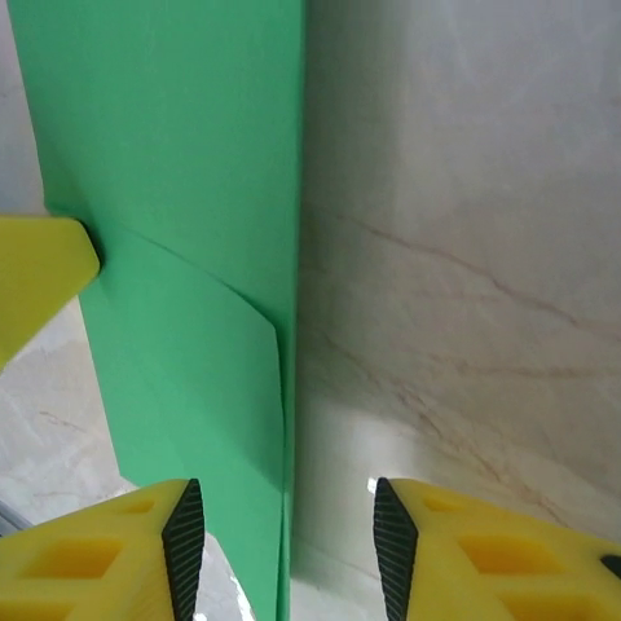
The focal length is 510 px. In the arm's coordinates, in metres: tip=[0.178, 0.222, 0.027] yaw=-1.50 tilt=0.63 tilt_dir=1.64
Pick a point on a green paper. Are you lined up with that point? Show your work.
Green paper: pixel (163, 102)
Where the gripper would land, going straight down: (343, 443)
Gap right in the picture ~ -0.042 m
Gap up in the picture ~ 0.066 m
Picture right, in the arm's axes = (cos(yaw), sin(yaw)) = (cos(-1.50), sin(-1.50)) = (0.071, -0.997)
Picture up, in the arm's axes = (-sin(yaw), cos(yaw)) = (0.997, 0.071)
Move = gap right * picture right + gap up * picture up = -0.042 * (0.071, -0.997) + 0.066 * (0.997, 0.071) = (0.063, 0.047) m
Target = tip + move = (0.178, 0.222) + (0.063, 0.047) = (0.241, 0.269) m
Distance to move = sqrt(0.063**2 + 0.047**2) = 0.079 m
Lined up (within 0.02 m)? 0.079 >= 0.02, so no
